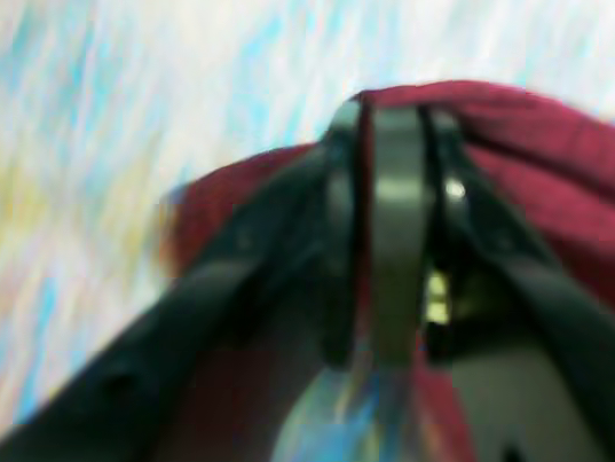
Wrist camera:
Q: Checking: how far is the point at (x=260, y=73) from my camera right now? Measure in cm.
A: Approximately 31.8 centimeters.
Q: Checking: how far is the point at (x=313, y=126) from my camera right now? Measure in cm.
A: Approximately 30.5 centimeters.
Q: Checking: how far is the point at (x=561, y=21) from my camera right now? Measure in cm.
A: Approximately 28.5 centimeters.
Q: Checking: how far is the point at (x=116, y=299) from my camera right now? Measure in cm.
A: Approximately 31.0 centimeters.
